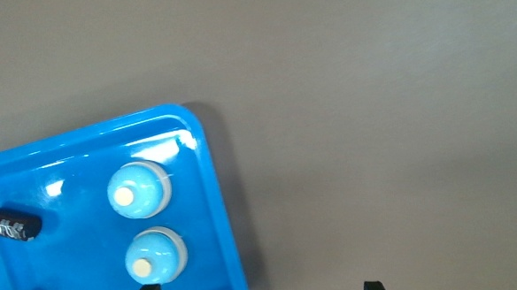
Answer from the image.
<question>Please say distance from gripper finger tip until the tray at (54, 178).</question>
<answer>Approximately 35.5 cm</answer>
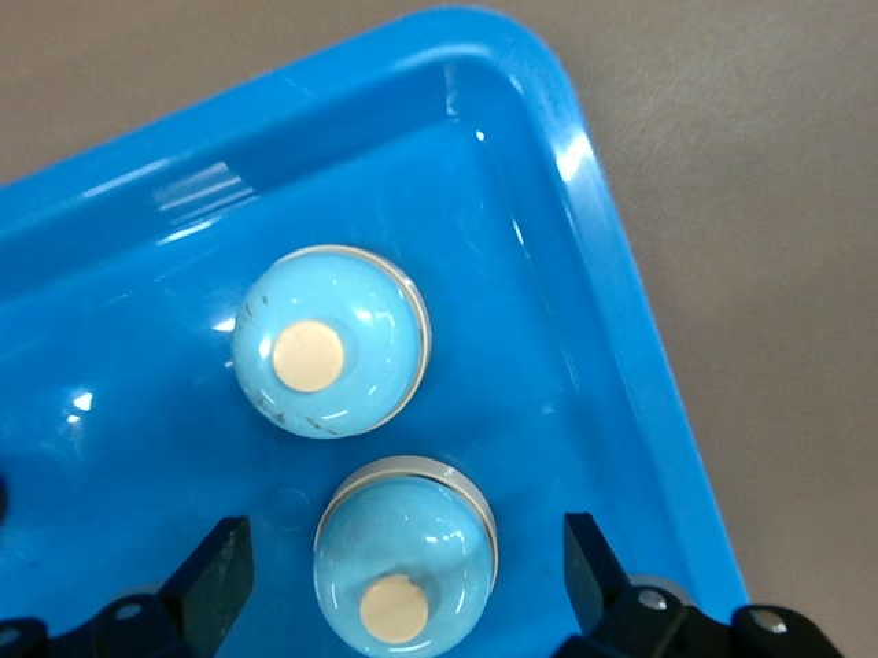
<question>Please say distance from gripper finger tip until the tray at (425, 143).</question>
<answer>Approximately 12.5 cm</answer>
